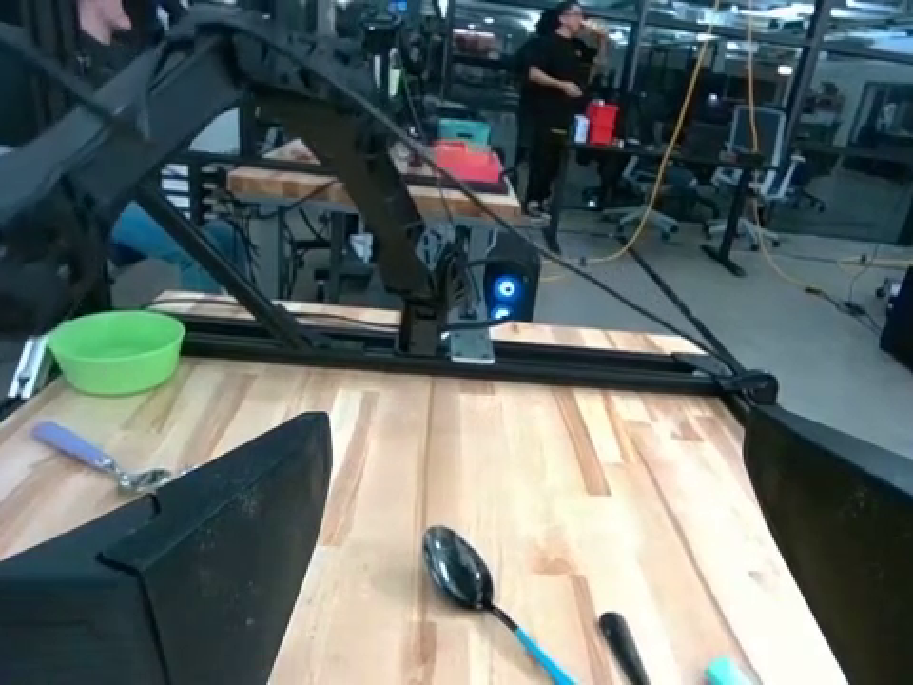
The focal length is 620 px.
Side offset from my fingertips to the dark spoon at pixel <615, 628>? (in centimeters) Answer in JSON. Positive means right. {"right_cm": 6.9}
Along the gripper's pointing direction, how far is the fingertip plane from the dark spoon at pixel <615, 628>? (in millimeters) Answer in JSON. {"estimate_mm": 221}
